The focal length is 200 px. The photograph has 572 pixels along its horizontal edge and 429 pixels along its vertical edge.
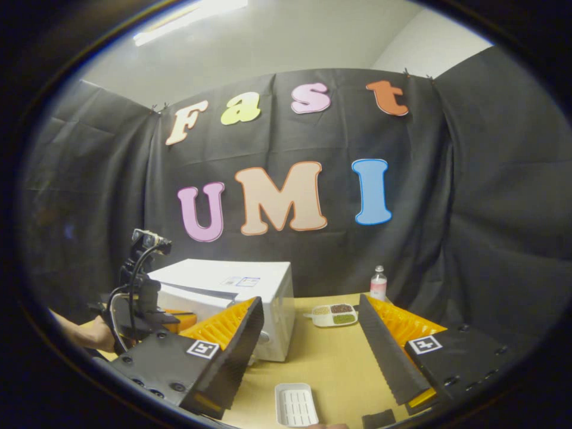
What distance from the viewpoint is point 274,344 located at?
0.34m

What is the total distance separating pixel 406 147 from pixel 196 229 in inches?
41.93

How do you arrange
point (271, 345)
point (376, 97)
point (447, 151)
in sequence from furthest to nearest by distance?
point (376, 97), point (447, 151), point (271, 345)

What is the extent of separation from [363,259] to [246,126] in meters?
0.87

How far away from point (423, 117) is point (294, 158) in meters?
0.68

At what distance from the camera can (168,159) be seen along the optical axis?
0.90 m

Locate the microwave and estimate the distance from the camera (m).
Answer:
(242, 283), 0.433 m

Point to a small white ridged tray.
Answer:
(296, 404)

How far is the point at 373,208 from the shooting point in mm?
712

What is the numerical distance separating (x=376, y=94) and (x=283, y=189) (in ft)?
2.34

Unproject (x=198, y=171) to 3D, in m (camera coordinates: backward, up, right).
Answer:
(-0.854, 0.241, -0.440)

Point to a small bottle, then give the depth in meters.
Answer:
[378, 283], 0.561 meters

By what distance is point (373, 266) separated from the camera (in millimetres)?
714

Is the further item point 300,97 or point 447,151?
point 300,97

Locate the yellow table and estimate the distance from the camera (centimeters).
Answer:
(332, 358), 35.4 centimeters

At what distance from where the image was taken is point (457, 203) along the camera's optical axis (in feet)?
1.89

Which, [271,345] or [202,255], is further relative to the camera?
[202,255]

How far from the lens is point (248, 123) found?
0.81 metres

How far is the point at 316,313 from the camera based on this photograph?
23.45 inches

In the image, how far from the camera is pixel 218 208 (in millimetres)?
832

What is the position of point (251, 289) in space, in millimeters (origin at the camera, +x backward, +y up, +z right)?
(-386, -186, -81)
